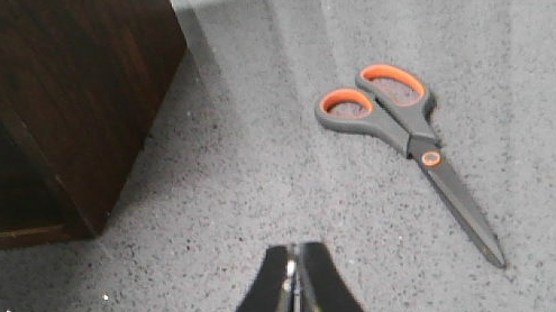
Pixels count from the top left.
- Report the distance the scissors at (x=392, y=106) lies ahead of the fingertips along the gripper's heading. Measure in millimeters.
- 262mm
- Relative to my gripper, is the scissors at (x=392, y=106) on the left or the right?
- Right
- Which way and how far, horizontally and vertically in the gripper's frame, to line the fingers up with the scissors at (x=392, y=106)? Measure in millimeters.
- Right: 70mm, down: 44mm
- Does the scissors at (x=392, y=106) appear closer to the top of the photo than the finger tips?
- Yes
